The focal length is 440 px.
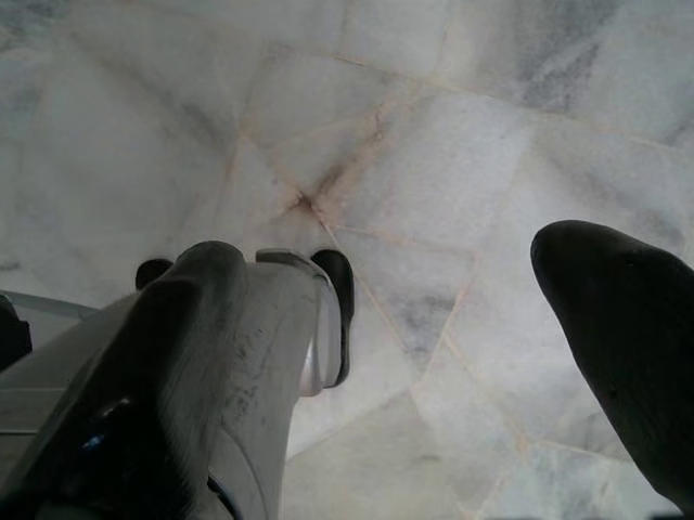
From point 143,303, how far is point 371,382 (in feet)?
1.941

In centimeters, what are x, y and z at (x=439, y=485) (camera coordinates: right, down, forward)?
(13.4, 33.6, 63.2)

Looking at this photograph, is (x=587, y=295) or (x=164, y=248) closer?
(x=587, y=295)

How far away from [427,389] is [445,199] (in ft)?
0.897

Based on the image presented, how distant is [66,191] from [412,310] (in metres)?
0.533

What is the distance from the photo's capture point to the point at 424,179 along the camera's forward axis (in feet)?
2.025

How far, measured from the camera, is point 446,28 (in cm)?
61.0

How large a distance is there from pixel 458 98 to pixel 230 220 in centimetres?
36.7

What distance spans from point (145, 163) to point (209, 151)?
9.6cm

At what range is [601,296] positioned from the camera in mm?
75

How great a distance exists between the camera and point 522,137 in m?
0.610

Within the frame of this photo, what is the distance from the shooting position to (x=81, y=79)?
0.629m

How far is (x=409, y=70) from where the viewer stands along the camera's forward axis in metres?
0.613

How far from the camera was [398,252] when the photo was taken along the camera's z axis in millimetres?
621

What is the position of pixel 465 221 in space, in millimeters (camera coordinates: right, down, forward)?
(167, -48, 617)

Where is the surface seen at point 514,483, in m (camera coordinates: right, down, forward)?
(0.243, 0.331, 0.629)

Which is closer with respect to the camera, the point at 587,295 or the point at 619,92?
the point at 587,295

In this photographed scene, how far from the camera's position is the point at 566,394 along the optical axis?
2.046 ft

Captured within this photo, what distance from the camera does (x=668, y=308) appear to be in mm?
63

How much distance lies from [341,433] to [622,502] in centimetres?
41.7
